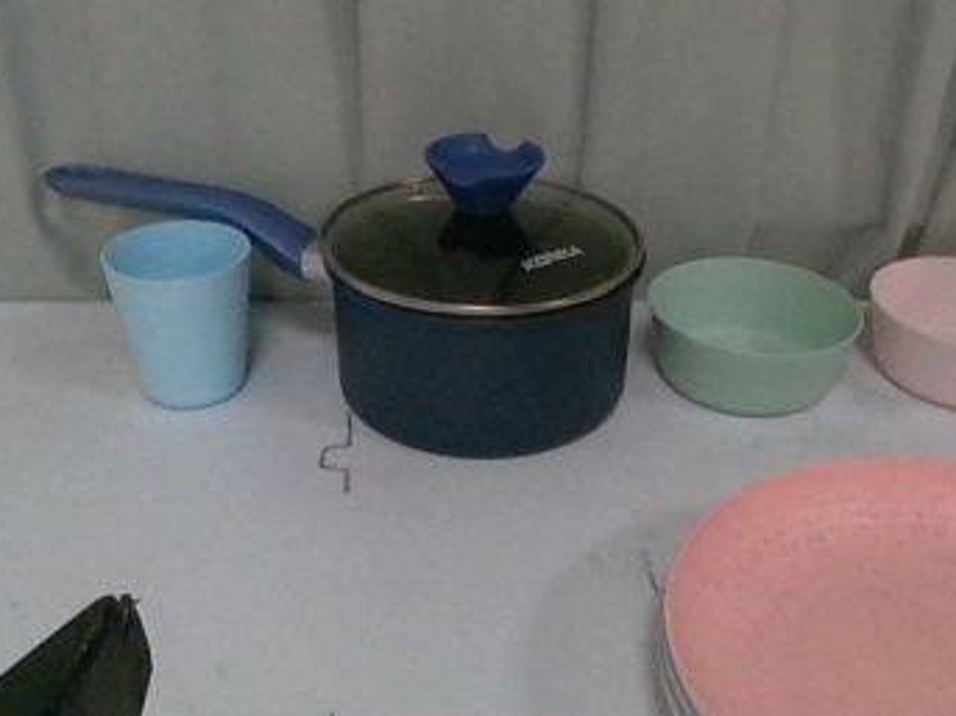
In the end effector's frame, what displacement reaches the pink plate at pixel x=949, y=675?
right 17.5 centimeters, then down 24.5 centimeters, then forward 23.4 centimeters

